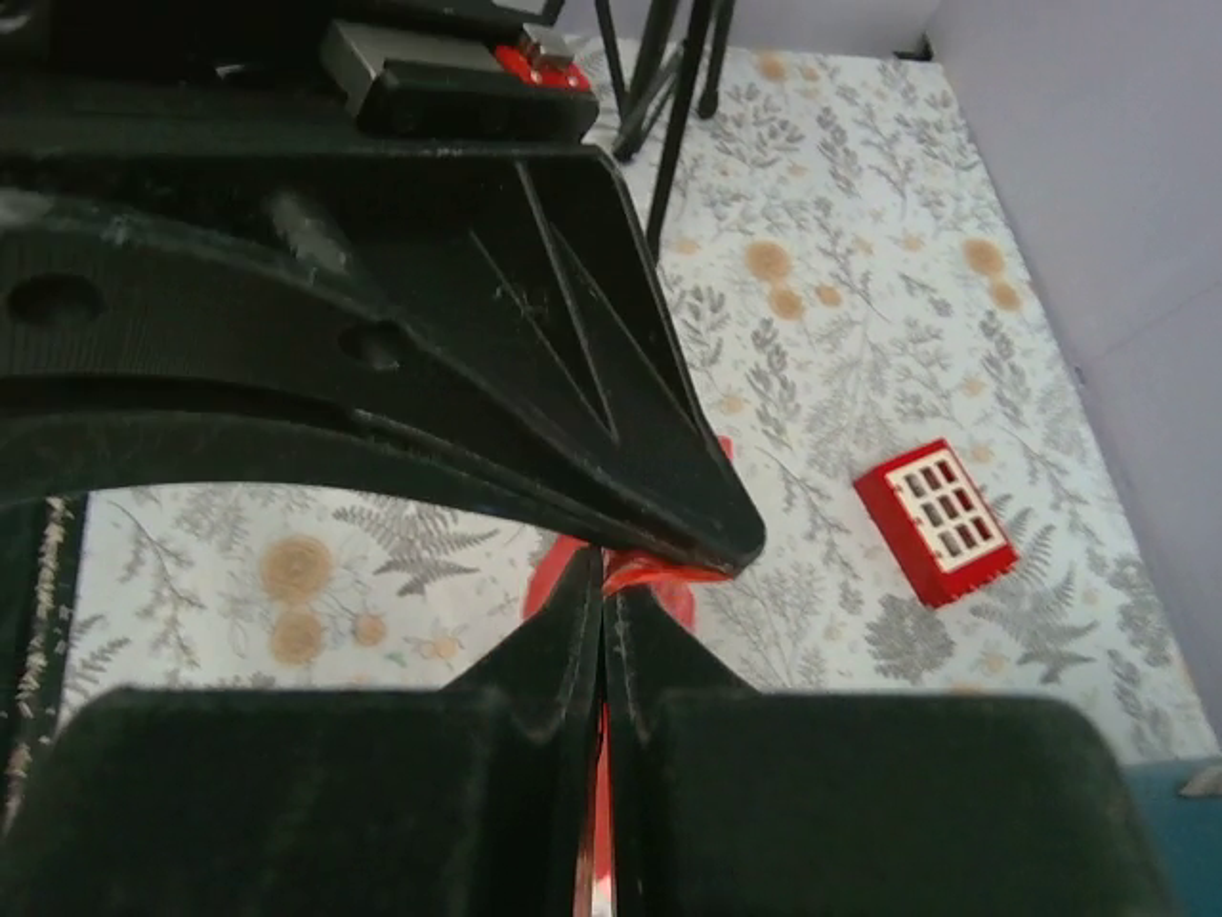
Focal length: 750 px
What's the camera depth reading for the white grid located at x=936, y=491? About 498 millimetres.
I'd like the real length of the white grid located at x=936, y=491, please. close to 74 millimetres
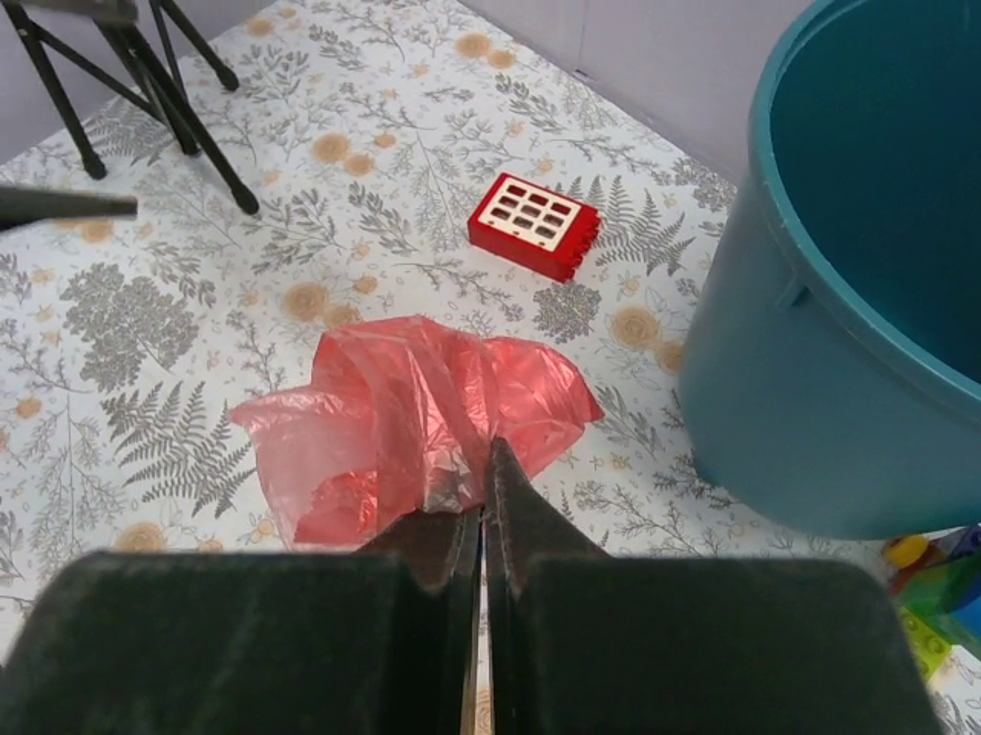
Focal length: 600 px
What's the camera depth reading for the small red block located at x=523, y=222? About 517 millimetres.
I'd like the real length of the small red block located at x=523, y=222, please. close to 102 millimetres
